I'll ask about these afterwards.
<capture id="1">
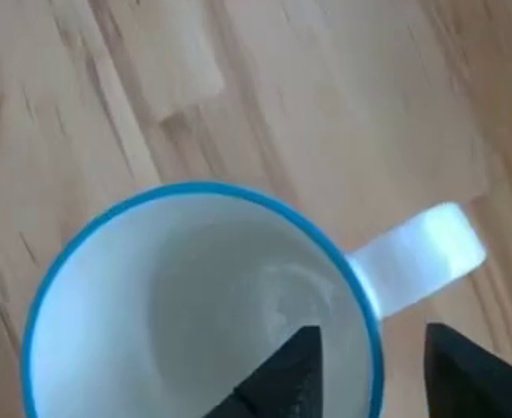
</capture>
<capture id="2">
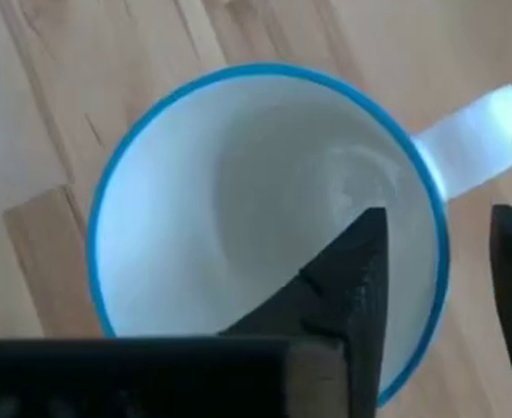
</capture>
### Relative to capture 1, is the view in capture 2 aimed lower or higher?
lower

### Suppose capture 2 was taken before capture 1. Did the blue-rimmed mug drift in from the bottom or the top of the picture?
the top

